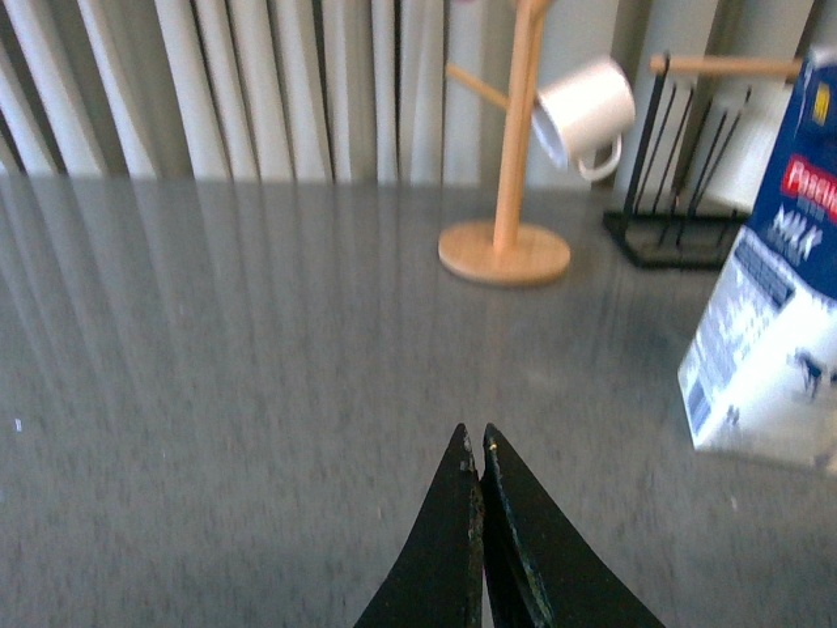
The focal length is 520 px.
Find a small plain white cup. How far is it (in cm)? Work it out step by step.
Location: (586, 110)
Edge pixels: (543, 149), (633, 98)
Apparent span = √((633 - 543)² + (149 - 98)²) = 103 px
Physical span ≈ 8.7 cm
Distance = focal length · physical span / apparent span = 520 · 8.7 / 103 = 43.9 cm
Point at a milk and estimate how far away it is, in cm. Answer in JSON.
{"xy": [770, 326], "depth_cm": 25.2}
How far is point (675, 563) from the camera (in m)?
0.237
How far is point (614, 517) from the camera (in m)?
0.257
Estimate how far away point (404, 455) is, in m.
0.290
